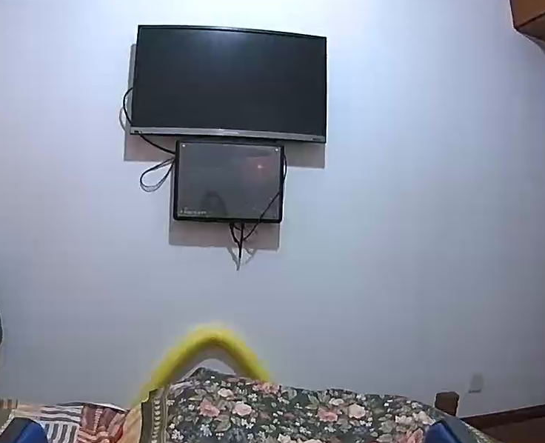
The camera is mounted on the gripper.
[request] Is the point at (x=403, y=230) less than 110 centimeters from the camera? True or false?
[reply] false
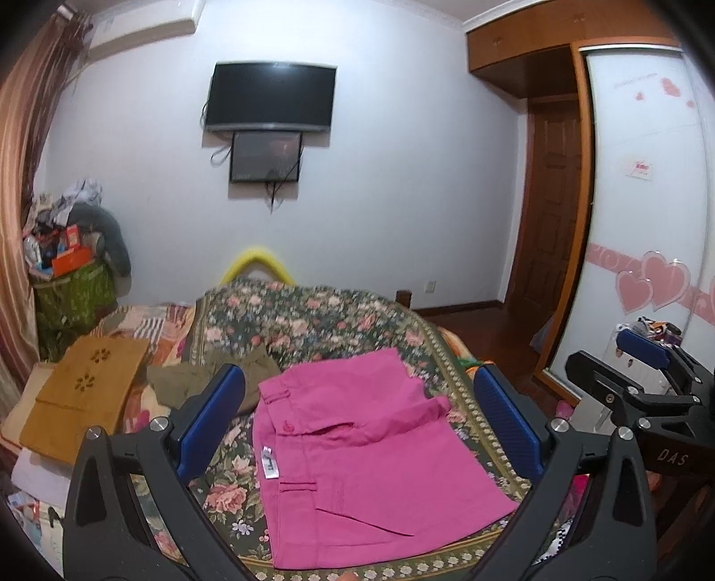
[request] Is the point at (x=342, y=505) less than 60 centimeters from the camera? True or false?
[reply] true
